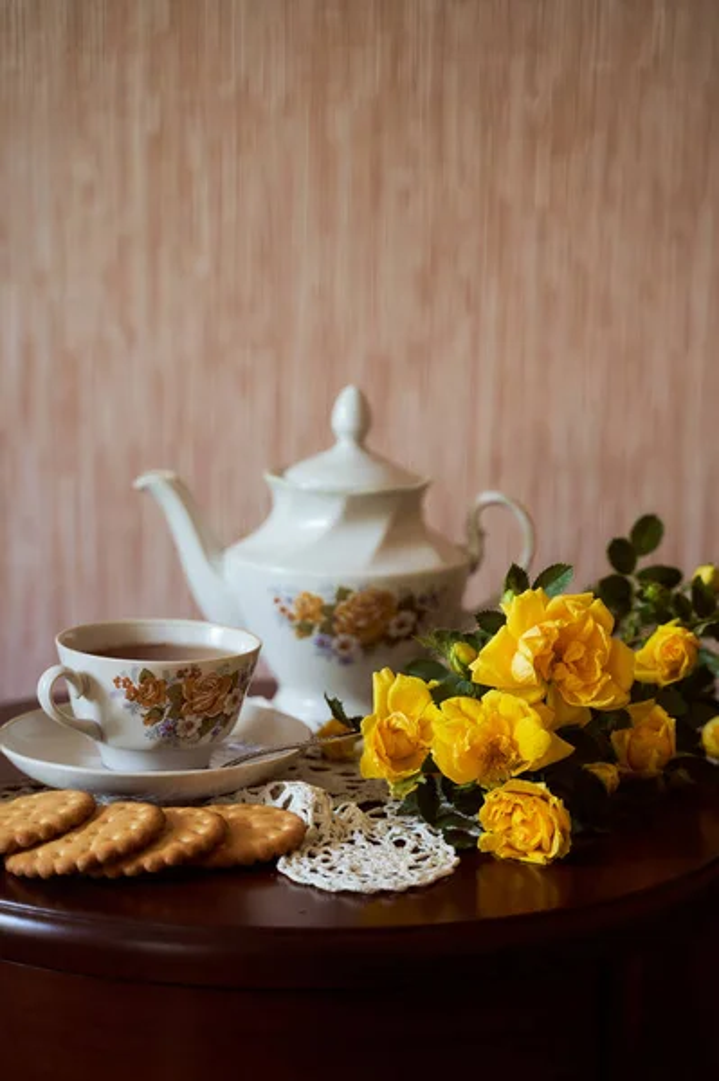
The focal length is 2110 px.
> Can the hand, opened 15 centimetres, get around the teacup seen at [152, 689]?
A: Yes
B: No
A
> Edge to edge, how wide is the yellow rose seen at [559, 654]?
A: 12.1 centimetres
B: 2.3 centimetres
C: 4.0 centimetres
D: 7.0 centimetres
D
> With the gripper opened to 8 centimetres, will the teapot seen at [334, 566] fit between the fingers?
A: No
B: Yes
A
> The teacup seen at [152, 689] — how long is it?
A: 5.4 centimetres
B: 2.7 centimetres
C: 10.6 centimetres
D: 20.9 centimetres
C
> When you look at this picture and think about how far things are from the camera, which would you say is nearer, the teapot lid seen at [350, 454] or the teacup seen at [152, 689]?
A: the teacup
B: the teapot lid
A
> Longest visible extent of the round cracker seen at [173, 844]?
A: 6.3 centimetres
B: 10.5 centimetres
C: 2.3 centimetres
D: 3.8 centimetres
A
